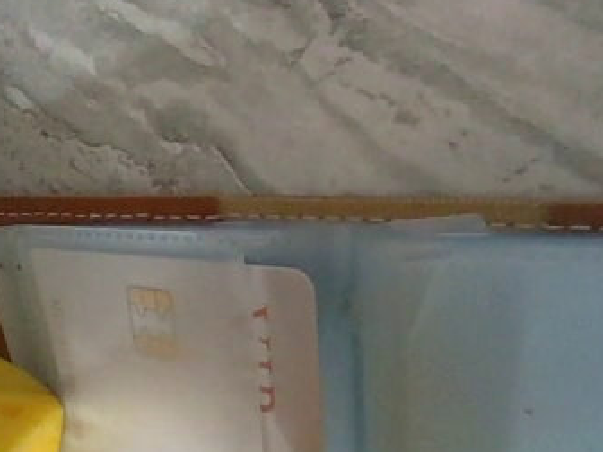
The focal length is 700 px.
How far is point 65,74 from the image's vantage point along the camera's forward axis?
108mm

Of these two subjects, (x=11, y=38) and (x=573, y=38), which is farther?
(x=11, y=38)

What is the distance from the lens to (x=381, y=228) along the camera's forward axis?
9.2 centimetres

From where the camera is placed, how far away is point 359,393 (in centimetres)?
9.2

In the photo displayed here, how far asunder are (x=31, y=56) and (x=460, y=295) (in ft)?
0.245

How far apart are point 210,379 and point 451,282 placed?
3.8 centimetres

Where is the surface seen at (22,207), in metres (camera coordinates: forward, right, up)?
(0.117, -0.048, 0.003)

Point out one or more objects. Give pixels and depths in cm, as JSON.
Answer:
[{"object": "whitish card", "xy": [169, 406], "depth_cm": 10.6}]

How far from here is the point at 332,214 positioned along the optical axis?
3.83 inches

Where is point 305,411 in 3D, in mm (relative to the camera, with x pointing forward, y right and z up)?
(95, 1, -25)

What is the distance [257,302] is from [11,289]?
0.168 ft

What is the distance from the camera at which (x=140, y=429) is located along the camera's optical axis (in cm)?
11.0

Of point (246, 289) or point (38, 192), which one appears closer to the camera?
point (246, 289)

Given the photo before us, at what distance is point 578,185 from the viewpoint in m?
0.086

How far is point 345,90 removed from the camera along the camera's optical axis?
92mm

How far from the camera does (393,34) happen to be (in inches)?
3.47
